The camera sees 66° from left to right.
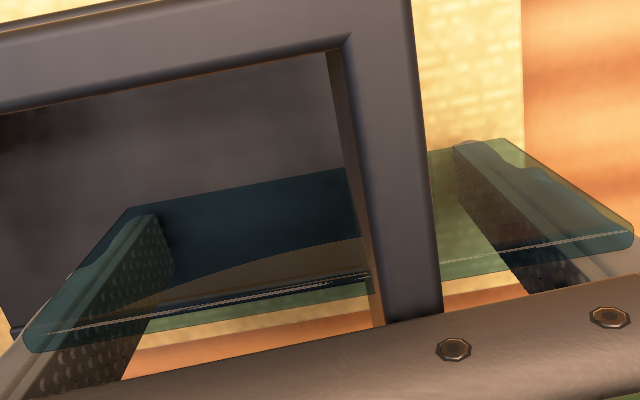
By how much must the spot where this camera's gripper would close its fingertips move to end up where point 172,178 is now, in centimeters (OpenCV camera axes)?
(-5.1, -1.1, 0.1)

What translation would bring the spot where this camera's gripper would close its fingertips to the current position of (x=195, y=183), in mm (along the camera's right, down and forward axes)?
(-43, -9, 2)

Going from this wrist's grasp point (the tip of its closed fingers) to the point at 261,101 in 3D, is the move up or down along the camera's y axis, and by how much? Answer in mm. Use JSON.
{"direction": "up", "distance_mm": 38}

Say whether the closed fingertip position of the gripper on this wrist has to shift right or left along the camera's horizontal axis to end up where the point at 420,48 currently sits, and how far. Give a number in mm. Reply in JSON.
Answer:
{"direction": "right", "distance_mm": 39}

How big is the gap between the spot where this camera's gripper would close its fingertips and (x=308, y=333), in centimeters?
7.3

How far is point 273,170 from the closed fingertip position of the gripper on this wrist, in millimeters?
19

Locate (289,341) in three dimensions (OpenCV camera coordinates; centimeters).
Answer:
(-1.4, 6.6, 23.1)

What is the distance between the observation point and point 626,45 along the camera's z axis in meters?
0.186

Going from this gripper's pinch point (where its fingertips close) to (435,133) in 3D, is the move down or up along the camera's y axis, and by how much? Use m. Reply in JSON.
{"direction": "up", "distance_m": 0.028}

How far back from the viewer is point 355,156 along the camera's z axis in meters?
0.076

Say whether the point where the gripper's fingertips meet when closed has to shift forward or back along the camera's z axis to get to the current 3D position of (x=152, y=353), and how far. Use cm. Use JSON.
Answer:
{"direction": "forward", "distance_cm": 4.5}

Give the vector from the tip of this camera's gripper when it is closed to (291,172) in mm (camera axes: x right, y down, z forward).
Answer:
(-6, -14, 2)

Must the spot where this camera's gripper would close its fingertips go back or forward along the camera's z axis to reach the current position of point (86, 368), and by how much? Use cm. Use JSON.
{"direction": "back", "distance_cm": 6.6}

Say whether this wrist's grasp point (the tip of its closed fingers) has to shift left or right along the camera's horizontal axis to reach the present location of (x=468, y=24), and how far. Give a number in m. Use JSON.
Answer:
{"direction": "right", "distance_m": 0.056}

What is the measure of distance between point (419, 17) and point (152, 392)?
0.145 metres

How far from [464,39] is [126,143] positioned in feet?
0.414

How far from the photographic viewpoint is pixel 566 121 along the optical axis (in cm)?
19.6

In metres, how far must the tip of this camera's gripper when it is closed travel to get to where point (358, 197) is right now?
0.093

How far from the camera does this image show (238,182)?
7.41 inches

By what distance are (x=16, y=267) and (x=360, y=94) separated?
0.616 ft
